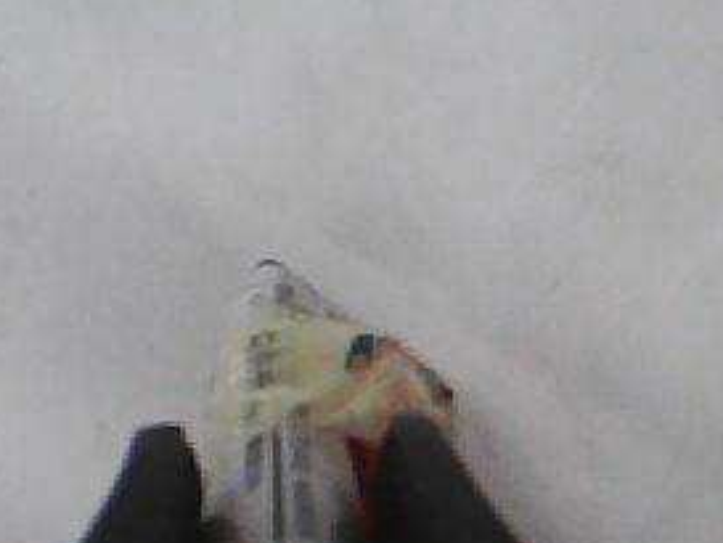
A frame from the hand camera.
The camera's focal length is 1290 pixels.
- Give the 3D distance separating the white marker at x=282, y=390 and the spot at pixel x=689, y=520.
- 9.5 cm.
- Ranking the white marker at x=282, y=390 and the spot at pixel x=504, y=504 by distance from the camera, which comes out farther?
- The spot at pixel x=504, y=504.
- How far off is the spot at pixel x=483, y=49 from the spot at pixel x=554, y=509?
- 7.5 cm.
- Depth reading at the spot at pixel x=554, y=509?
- 21.3 cm.
